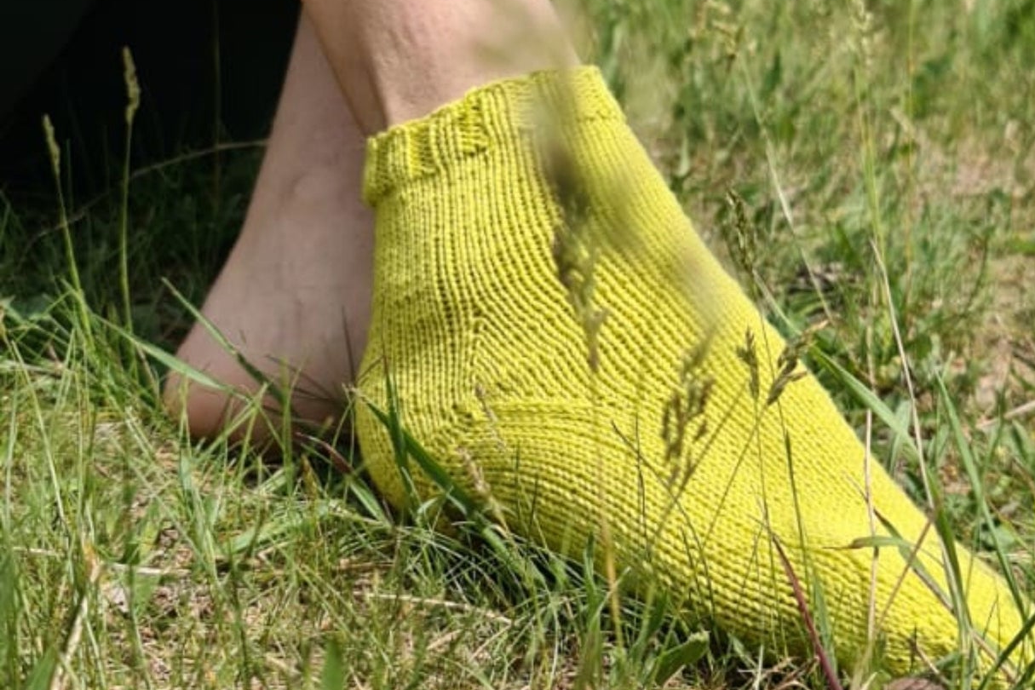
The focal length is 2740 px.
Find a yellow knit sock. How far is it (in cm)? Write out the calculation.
Position in the image: (628, 383)
Edges: (372, 147), (934, 659)
Size in the image = √((934 - 372)² + (659 - 147)²) = 760 px
True size ≈ 23.2 cm
Depth = focal length · true size / size in the image = 2740 · 23.2 / 760 = 83.6 cm
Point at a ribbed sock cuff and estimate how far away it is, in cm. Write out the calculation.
Position in the image: (486, 126)
Edges: (363, 170), (605, 84)
Size in the image = √((605 - 363)² + (170 - 84)²) = 257 px
True size ≈ 8.0 cm
Depth = focal length · true size / size in the image = 2740 · 8.0 / 257 = 85.3 cm
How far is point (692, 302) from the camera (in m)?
0.839
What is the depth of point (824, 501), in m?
0.829
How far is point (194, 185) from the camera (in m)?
1.098
